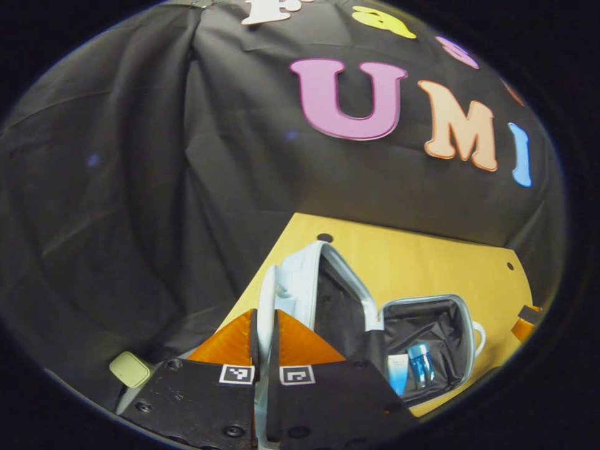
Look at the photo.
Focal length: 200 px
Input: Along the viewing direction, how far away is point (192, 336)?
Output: Around 73.0 cm.
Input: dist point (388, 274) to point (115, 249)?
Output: Around 84.8 cm.
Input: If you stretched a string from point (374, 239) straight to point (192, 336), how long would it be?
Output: Around 96.6 cm.
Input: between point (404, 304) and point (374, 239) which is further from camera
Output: Point (374, 239).
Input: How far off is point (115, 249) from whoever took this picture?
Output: Around 41.6 cm.
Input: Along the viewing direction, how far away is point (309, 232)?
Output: Around 74.0 cm.
